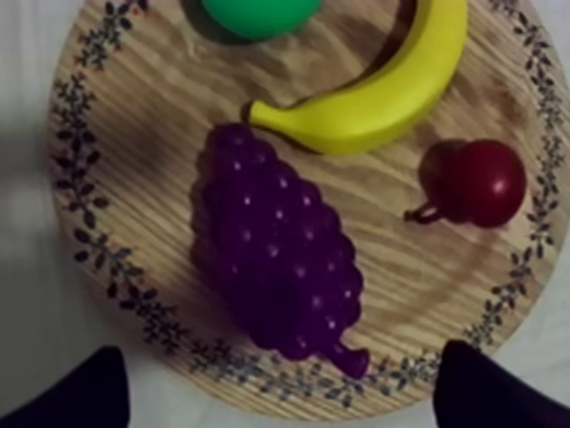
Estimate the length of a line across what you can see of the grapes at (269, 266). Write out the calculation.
True size ~ 6.8 cm
Endpoints: (222, 300), (339, 216)
Size in pixels = sqrt((339 - 222)**2 + (300 - 216)**2) = 144 px
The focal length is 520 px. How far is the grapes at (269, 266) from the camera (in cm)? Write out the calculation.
Distance = focal length * true size / size in pixels = 520 * 6.8 / 144 = 24.6 cm
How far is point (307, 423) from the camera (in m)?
0.301
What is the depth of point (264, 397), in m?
0.282
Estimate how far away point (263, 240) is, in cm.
23.6
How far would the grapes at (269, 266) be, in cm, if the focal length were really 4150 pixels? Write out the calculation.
Distance = focal length * true size / size in pixels = 4150 * 6.8 / 144 = 196.0 cm
